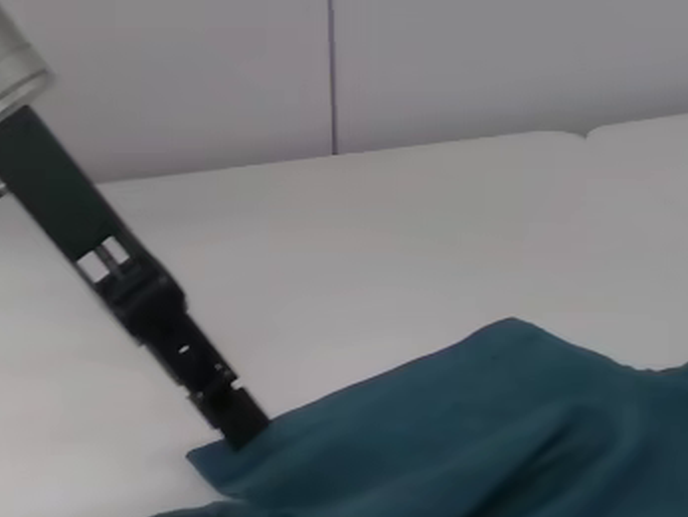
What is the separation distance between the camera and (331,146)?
85.7 cm

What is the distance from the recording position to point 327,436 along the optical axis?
52.8 cm

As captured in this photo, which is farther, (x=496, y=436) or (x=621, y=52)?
(x=621, y=52)

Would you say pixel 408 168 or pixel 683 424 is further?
pixel 408 168

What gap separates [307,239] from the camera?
71.9 centimetres

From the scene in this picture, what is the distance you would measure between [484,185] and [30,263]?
0.288 meters

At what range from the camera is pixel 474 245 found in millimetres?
707

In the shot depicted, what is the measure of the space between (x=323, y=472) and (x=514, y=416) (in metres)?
0.093

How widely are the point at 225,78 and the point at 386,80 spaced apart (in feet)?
0.371

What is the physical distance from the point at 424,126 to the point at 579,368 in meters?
0.340

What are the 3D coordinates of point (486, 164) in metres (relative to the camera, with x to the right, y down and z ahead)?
(0.098, -0.065, 0.824)

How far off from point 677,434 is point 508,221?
9.52 inches

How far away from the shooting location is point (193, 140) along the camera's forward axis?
2.713ft

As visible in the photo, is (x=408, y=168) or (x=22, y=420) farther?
(x=408, y=168)

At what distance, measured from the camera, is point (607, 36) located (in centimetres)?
87.0

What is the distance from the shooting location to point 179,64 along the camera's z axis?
2.622 ft

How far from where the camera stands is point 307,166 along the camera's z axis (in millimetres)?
828

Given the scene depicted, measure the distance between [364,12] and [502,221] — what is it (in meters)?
0.183

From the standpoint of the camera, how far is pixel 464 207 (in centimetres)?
75.5

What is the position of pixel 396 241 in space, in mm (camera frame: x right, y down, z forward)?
(31, -10, 716)

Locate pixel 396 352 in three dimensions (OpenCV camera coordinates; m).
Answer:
(0.026, 0.047, 0.599)
